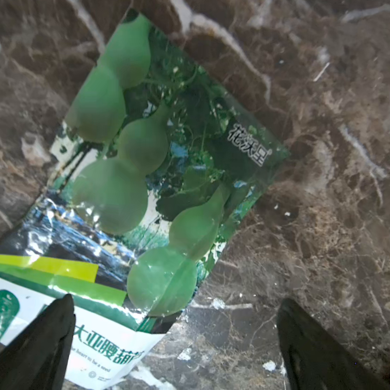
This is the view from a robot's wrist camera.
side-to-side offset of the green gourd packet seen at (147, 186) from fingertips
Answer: left by 1.3cm
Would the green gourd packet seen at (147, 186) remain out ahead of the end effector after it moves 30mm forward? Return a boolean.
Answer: true
